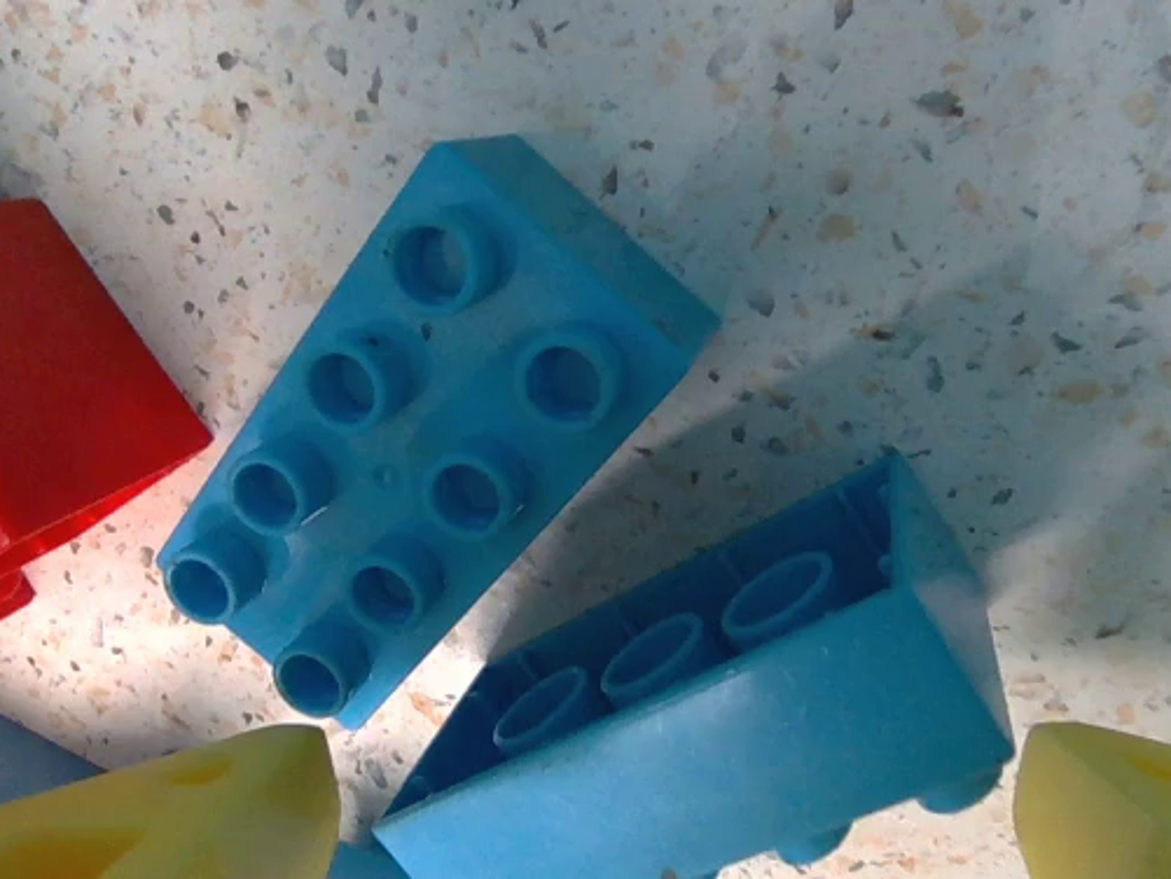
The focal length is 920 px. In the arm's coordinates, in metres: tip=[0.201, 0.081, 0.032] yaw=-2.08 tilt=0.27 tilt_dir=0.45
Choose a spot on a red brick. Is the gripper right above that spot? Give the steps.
Red brick: pixel (15, 410)
Where the gripper would land: (673, 770)
Error right in the image ≈ -0.075 m
Error up in the image ≈ 0.034 m
Image right, in the arm's axes = (cos(yaw), sin(yaw)) = (cos(-2.08), sin(-2.08)) = (-0.487, -0.873)
Image up, in the arm's axes = (-sin(yaw), cos(yaw)) = (0.873, -0.487)
Move = error right × image right + error up × image up = -0.075 × (-0.487, -0.873) + 0.034 × (0.873, -0.487) = (0.066, 0.049) m
New position = tip + move = (0.201, 0.081) + (0.066, 0.049) = (0.267, 0.130) m
Length of the move = √(0.066² + 0.049²) = 0.082 m
Lined up (within 0.02 m)? 0.082 ≥ 0.02, so no
